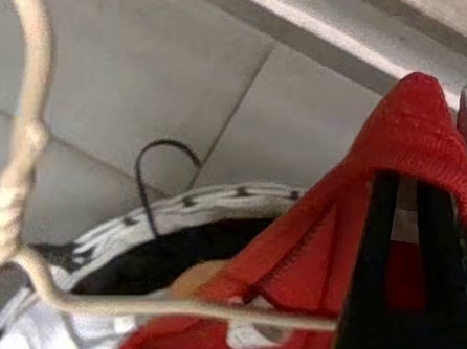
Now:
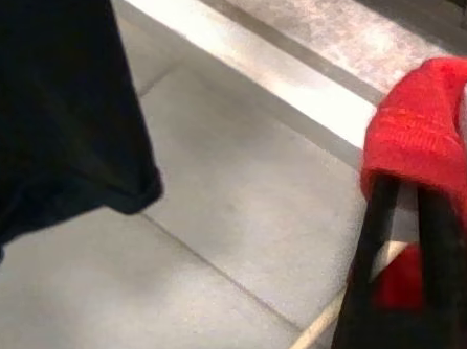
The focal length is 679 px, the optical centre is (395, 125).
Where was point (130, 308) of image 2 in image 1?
out of view
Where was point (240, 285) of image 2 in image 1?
out of view
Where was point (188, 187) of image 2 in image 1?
out of view
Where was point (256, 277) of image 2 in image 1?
[8, 92]
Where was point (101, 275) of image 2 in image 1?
out of view
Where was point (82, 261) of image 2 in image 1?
out of view
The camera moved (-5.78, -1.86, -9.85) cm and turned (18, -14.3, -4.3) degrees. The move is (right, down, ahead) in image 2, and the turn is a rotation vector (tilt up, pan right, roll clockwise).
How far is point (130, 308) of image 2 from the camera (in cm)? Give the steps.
In image 1: out of view, so can't triangulate
Depth ≈ 94.4 cm
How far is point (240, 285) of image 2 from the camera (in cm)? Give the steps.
In image 1: out of view, so can't triangulate
Depth ≈ 96.5 cm
